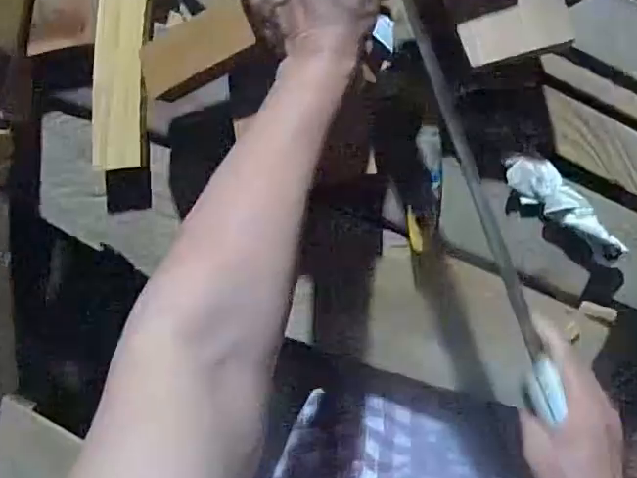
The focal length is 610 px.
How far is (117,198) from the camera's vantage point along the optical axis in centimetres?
53.5

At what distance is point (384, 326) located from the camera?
51.2cm

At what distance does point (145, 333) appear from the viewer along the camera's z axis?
0.235 meters

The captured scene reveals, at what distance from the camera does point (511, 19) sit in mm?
393

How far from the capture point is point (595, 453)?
1.086ft

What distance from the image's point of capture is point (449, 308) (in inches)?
19.48

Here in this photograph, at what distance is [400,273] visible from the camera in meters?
0.503

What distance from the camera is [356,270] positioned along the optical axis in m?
0.517

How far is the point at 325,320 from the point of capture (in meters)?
0.531
